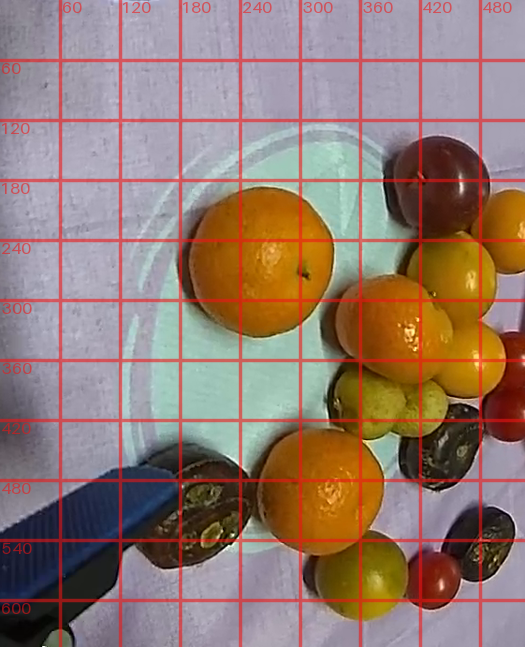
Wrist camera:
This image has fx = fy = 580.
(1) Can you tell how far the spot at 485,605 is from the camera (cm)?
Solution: Around 31.8 centimeters
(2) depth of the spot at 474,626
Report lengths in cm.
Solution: Around 31.5 centimeters
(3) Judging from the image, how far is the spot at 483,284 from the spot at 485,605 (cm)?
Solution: Around 23.0 centimeters
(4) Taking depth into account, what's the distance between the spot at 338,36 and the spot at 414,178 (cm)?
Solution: Around 6.2 centimeters
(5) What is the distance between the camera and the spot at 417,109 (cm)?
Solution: Around 22.4 centimeters
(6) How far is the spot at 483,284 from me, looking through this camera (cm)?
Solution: Around 21.6 centimeters
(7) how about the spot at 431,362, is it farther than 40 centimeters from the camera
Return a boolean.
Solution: False
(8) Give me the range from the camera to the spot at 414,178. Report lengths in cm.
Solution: Around 20.7 centimeters
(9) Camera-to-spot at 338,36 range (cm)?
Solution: Around 19.4 centimeters
